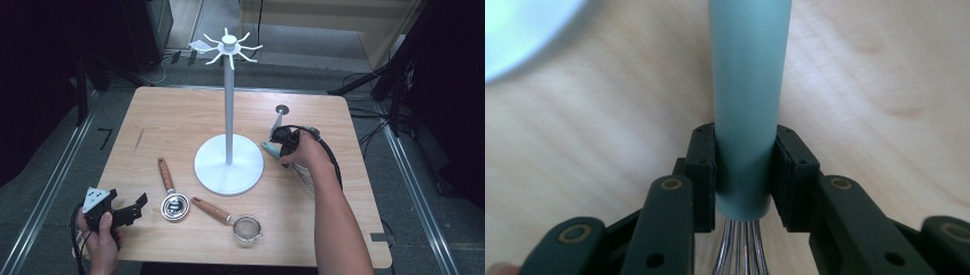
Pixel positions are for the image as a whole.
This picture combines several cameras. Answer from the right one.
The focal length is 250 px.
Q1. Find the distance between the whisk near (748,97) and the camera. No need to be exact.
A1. 68 millimetres.

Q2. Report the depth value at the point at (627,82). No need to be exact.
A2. 97 millimetres.

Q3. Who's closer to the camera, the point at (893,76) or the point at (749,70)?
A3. The point at (749,70).

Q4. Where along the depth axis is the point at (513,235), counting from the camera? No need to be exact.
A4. 126 millimetres.

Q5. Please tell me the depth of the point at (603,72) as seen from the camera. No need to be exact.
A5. 96 millimetres.

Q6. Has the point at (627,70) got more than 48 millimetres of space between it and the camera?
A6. Yep.

